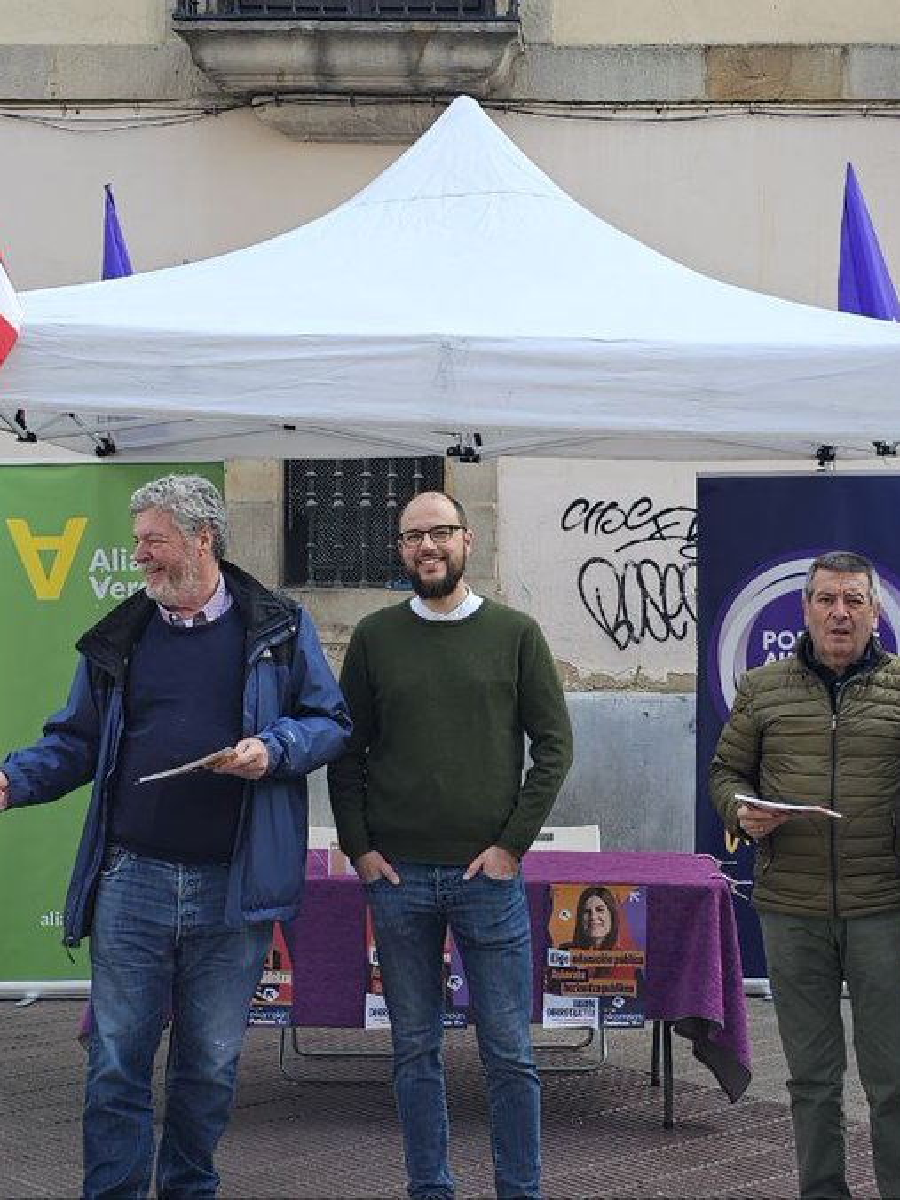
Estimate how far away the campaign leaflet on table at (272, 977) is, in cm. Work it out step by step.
Edge pixels: (282, 925), (269, 1026)
Actual size ≈ 30.5 cm
Size in the image = sqrt((282 - 269)^2 + (1026 - 925)^2) = 102 px
Focal length ≈ 1910 px
Distance from the camera = focal length * actual size / size in the image = 1910 * 30.5 / 102 = 571.1 cm
